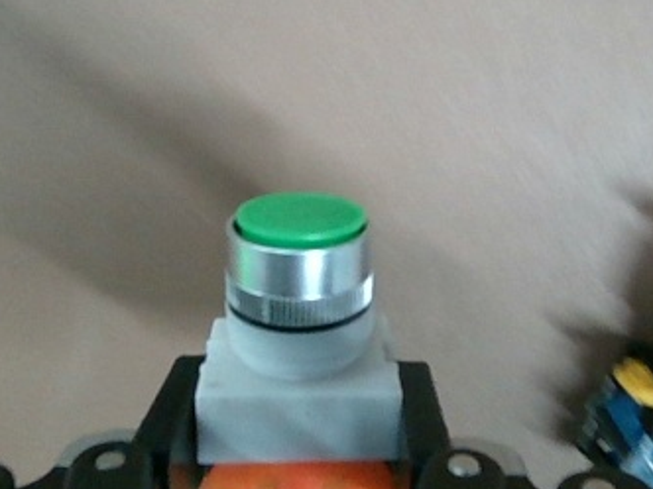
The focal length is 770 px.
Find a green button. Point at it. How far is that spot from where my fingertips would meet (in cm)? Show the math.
Where the fingertips would meet: pixel (302, 433), depth: about 16.4 cm
Green button: pixel (286, 220), depth: about 13.8 cm
Ahead = object depth - fingertip depth = 13.8 - 16.4 = -2.6 cm
Right of the fingertips: about -0.1 cm
Down from the fingertips: about -4.9 cm
Total distance = sqrt(ahead^2 + right^2 + down^2) = sqrt((-2.6)^2 + (-0.1)^2 + (-4.9)^2) = 5.5 cm
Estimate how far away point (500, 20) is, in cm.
19.2
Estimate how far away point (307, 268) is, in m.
0.13
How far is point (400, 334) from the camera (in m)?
0.21
